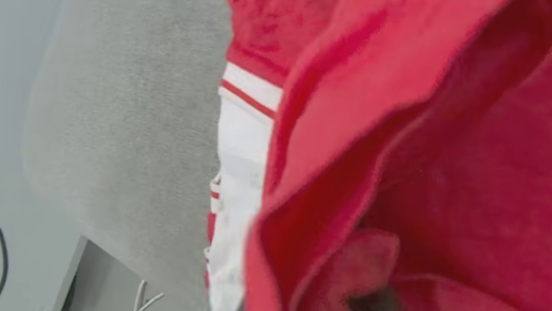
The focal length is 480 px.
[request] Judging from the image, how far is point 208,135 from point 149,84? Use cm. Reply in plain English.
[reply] A straight line from point 208,135 to point 149,84 would be 9.0 cm long.
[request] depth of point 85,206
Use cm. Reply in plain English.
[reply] In camera coordinates, point 85,206 has a depth of 40.0 cm.
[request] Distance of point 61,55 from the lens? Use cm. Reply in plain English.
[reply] Relative to the camera, point 61,55 sits at a depth of 51.6 cm.
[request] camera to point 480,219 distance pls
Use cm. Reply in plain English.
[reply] As far as I can tell, point 480,219 is 13.9 cm from the camera.
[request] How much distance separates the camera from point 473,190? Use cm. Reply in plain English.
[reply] As far as I can tell, point 473,190 is 14.1 cm from the camera.
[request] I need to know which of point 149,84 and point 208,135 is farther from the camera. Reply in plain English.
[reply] Of point 149,84 and point 208,135, the one with the larger depth is point 149,84.
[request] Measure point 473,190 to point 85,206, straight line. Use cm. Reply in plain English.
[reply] The direct distance between point 473,190 and point 85,206 works out to 33.8 cm.
